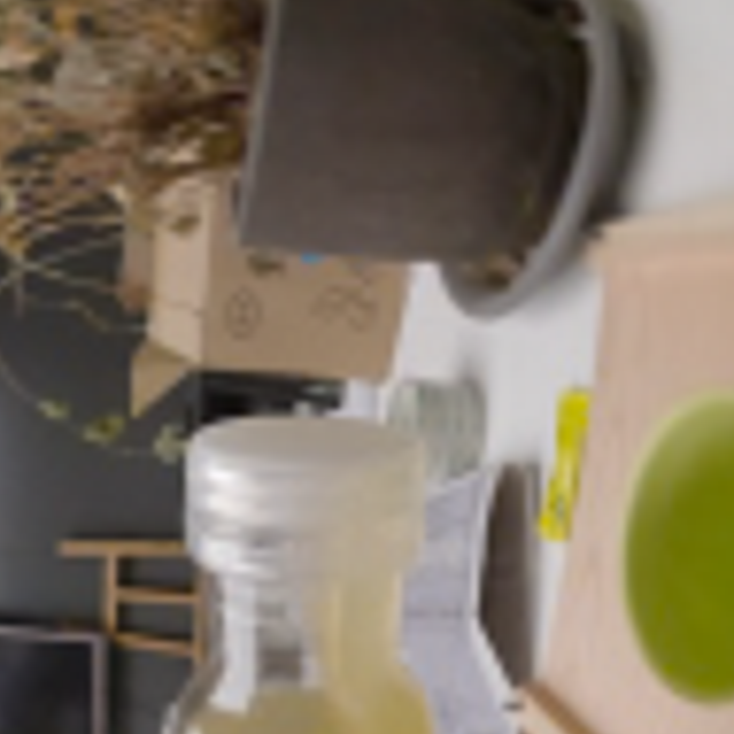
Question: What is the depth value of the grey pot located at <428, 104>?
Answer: around 340 millimeters

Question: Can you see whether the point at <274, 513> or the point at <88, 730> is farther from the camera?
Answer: the point at <88, 730>

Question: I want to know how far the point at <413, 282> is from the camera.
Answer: around 733 millimeters

